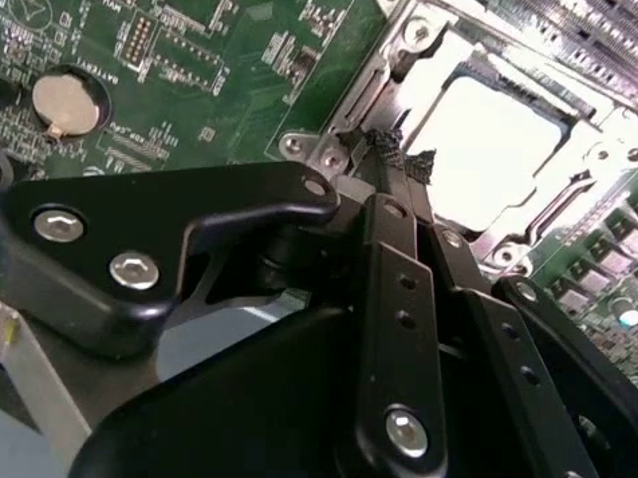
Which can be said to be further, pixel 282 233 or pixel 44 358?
pixel 282 233

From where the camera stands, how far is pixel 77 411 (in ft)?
0.22

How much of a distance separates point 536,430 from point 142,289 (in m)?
0.06

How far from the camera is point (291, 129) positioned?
0.17m

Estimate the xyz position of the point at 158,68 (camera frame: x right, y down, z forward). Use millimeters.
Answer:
(-48, -51, 160)

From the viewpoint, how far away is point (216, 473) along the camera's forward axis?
0.191 ft

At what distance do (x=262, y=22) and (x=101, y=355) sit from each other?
10.9 centimetres

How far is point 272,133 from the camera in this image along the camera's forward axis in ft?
0.55

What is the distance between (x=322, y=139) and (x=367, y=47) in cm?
3.1

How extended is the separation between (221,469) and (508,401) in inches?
1.62

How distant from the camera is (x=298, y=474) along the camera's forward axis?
62 millimetres

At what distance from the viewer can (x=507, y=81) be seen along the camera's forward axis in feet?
0.49

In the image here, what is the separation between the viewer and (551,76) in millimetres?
150

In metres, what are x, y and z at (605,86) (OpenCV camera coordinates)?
(0.085, -0.045, 0.150)

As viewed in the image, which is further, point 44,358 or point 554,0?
point 554,0

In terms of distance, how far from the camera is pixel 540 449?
0.225 feet

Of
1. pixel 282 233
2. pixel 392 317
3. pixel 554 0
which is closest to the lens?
pixel 392 317
